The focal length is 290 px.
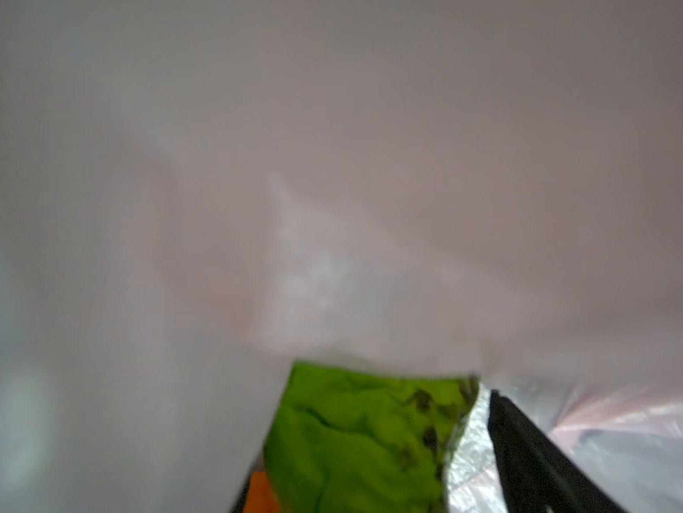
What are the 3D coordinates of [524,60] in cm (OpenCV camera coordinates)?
(7.1, -7.1, 10.2)

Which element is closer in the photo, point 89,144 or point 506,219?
point 506,219

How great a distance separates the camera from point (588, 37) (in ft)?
0.308

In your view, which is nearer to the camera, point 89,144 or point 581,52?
point 581,52

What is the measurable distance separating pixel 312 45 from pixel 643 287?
16.5 centimetres

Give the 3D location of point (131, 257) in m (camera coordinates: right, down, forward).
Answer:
(-0.124, 0.000, 0.185)

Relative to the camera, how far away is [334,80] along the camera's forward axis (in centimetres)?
13.2

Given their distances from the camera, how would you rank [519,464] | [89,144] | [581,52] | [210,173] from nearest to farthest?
[519,464] < [581,52] < [210,173] < [89,144]

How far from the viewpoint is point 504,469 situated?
0.080 meters

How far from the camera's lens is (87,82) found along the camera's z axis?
0.194 m

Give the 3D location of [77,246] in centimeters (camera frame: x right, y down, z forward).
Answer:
(-16.7, -0.7, 20.3)

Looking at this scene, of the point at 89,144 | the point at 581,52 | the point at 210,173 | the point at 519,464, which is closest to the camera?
the point at 519,464

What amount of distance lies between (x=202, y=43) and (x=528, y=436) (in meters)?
0.214

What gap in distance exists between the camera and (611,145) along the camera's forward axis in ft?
0.304

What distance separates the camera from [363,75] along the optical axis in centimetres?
12.7

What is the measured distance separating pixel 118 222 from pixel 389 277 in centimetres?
17.0

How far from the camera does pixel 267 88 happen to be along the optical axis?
0.146 m

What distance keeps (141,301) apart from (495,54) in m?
0.218

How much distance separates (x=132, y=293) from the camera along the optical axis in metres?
0.186

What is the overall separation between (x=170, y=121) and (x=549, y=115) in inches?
7.41

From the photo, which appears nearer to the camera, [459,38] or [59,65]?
[459,38]

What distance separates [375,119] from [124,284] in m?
0.174

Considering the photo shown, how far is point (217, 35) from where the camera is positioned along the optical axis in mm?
156
